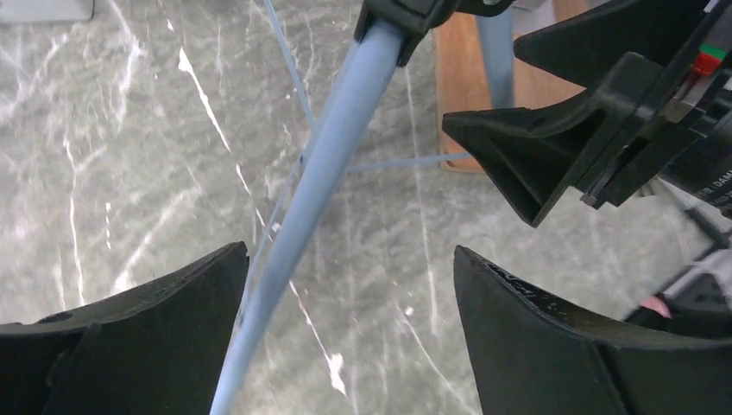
[request] Hit the wooden board at (542, 90) from its left side, as seen in the image: would it move toward the picture's middle?
1: yes 2: no
[reply] 2
[request] Is the part of the wooden board at (542, 90) lost if only the right half of the frame is kept?
1: yes 2: no
[reply] 2
